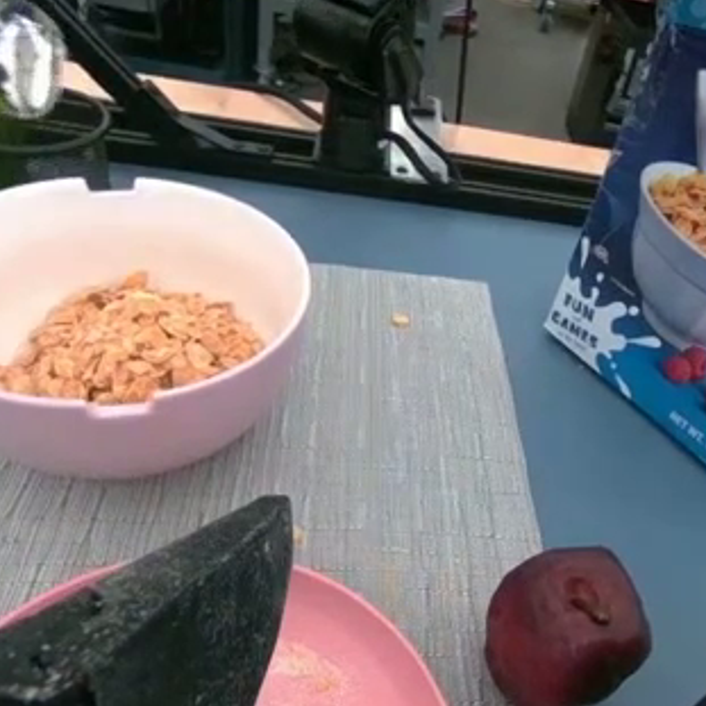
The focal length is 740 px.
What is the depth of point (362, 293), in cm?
51.8
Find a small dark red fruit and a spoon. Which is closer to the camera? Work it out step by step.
Small dark red fruit: pixel (568, 629), depth ~ 27.2 cm
Spoon: pixel (23, 44), depth ~ 44.7 cm
Compare the depths: 27.2 < 44.7
Closer: small dark red fruit
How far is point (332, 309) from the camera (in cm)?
49.9
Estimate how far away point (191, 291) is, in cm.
41.9
